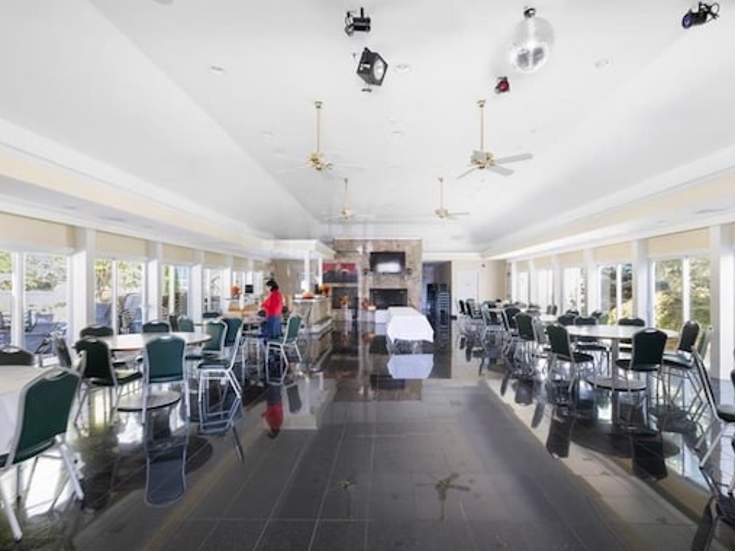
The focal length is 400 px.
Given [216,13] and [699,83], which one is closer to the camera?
[216,13]

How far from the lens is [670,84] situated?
3.76 m

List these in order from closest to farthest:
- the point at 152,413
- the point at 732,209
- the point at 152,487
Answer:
the point at 152,487, the point at 152,413, the point at 732,209

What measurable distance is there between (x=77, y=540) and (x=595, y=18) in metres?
4.74

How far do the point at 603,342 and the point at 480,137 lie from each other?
4.19 meters

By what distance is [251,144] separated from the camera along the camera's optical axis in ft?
19.6

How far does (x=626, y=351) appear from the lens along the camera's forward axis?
562 centimetres

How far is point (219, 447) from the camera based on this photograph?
11.5ft

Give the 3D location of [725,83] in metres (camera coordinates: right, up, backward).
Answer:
(3.26, 1.74, -3.55)

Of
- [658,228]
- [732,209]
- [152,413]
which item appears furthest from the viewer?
[658,228]

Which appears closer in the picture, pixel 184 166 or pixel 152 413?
pixel 152 413

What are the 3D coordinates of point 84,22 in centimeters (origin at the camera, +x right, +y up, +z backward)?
(-212, 190, -315)

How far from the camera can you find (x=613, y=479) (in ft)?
9.27

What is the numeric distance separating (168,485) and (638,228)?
825 cm

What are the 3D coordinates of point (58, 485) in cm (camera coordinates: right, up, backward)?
(-216, -147, -291)

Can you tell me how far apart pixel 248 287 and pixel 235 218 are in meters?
3.92

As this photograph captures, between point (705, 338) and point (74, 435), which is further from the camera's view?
point (705, 338)

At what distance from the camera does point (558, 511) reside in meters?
2.44

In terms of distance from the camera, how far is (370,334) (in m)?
11.1

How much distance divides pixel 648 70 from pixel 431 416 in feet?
12.8

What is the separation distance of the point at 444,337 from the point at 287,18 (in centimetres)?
882

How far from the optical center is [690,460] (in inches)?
121

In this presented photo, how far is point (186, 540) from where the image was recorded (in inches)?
89.6
